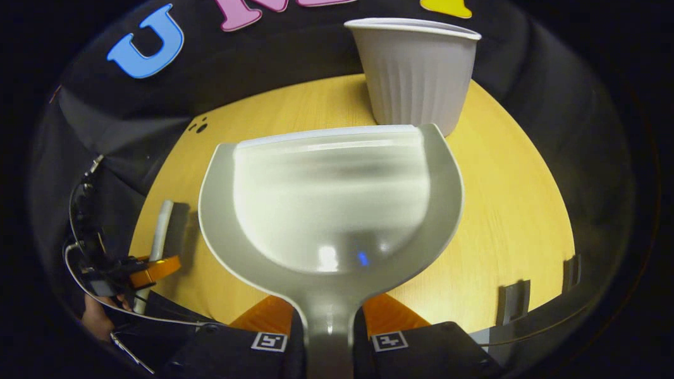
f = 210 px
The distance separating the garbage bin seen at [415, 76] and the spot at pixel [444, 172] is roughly 17.7 centimetres.
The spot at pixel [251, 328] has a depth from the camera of 6.8 centimetres.
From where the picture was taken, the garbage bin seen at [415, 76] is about 21.7 centimetres away.
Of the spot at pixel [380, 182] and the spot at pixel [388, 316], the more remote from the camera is the spot at pixel [380, 182].
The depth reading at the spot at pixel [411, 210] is 14.7 centimetres.
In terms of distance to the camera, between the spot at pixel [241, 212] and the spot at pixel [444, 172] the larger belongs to the spot at pixel [241, 212].
